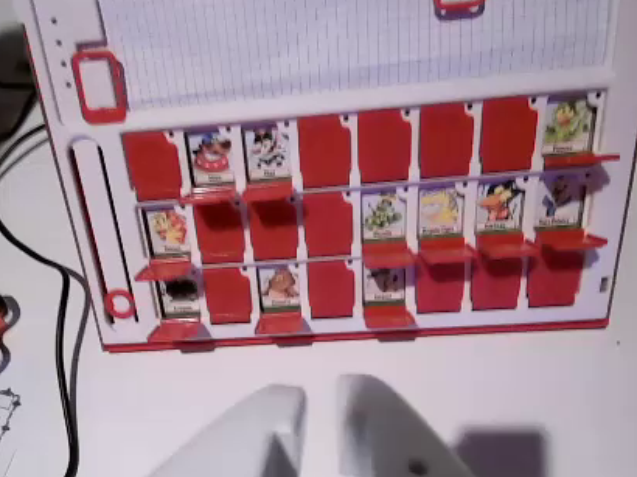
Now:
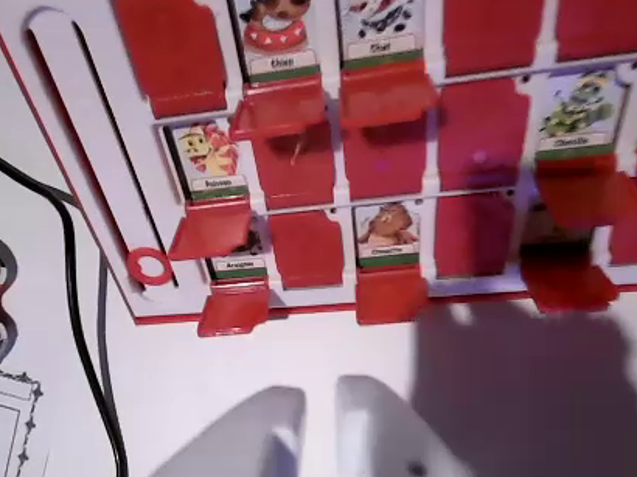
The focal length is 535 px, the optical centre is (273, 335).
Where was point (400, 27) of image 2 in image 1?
[279, 163]
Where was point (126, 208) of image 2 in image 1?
[110, 262]
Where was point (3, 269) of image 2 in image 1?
[10, 313]
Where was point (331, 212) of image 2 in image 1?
[243, 269]
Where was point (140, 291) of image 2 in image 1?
[110, 323]
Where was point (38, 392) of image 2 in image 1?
[16, 403]
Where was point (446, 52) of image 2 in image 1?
[303, 174]
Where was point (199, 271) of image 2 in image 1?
[154, 308]
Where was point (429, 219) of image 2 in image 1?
[304, 277]
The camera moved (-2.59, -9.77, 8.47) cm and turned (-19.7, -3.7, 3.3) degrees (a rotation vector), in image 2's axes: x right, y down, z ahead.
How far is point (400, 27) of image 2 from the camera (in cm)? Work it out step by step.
Match in image 1: (279, 163)
Lens distortion: small
Corrected for the turn = (279, 163) rotated by (19.7, 3.7, -3.3) degrees = (301, -78)
Disparity in y = -78 − 27 = -105 px
Pixels from centre = -78 − 335 = -413 px
Depth = (focal length × move down − pixels from centre × move ahead) ÷ disparity = (535 × (-9.77) − (-413) × 8.47) ÷ (-105) = (-5226.95 − (-3498.11)) ÷ (-105) = -1728.84 ÷ (-105) = 16.5 cm
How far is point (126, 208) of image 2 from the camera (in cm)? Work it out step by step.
Match in image 1: (110, 262)
Lens distortion: small
Corrected for the turn = (110, 262) rotated by (19.7, 3.7, -3.3) degrees = (122, 70)
Disparity in y = 70 − 208 = -138 px
Pixels from centre = 70 − 335 = -265 px
Depth = (focal length × move down − pixels from centre × move ahead) ÷ disparity = (535 × (-9.77) − (-265) × 8.47) ÷ (-138) = (-5226.95 − (-2244.55)) ÷ (-138) = -2982.4 ÷ (-138) = 21.6 cm
